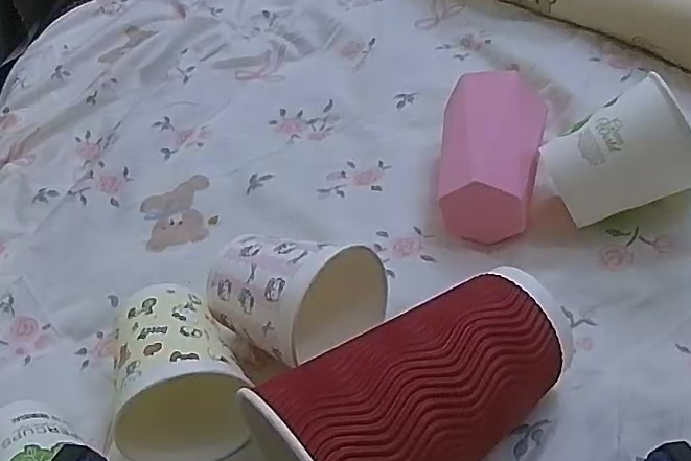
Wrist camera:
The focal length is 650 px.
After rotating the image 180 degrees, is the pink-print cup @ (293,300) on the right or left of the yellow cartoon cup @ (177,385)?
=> Left
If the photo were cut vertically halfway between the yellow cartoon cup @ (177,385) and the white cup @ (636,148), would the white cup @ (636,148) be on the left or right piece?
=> Right
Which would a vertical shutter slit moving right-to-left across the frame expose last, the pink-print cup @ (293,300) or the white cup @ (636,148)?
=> The pink-print cup
